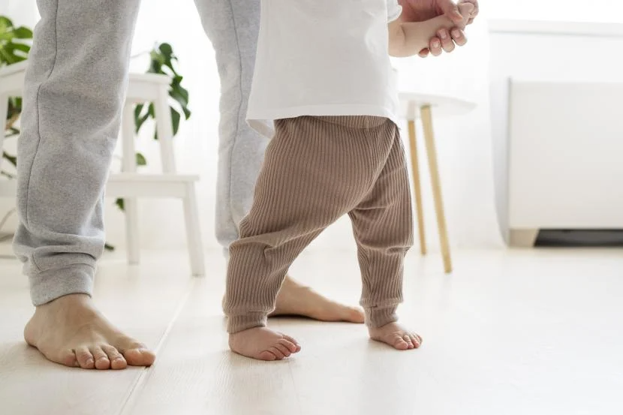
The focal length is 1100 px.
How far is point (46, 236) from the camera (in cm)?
173.5
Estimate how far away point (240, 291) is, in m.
1.764
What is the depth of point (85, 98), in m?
1.754
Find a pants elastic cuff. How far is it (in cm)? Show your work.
Position in the image: (61, 283)
Edge pixels: (30, 291), (94, 275)
Span in the image = √((94 - 30)² + (291 - 275)²) = 66 px
Physical span ≈ 10.5 cm
Distance from the camera = focal length · physical span / span in the image = 1100 · 10.5 / 66 = 175.0 cm
